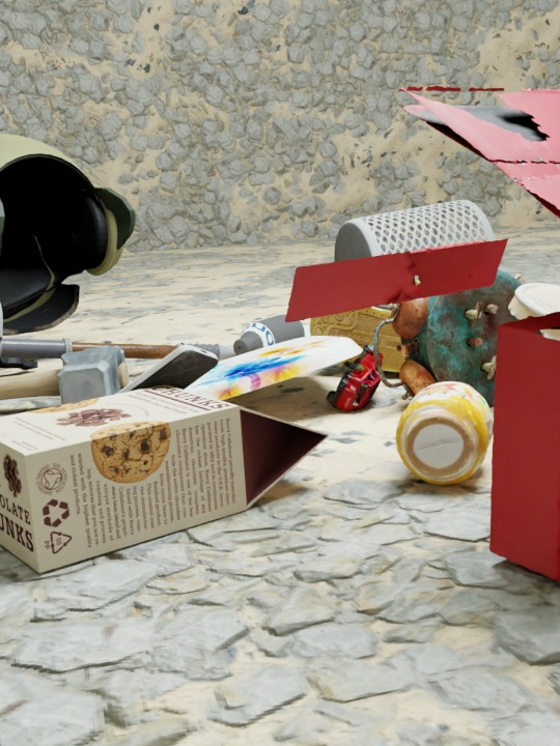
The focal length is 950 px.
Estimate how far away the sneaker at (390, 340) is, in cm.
99.2
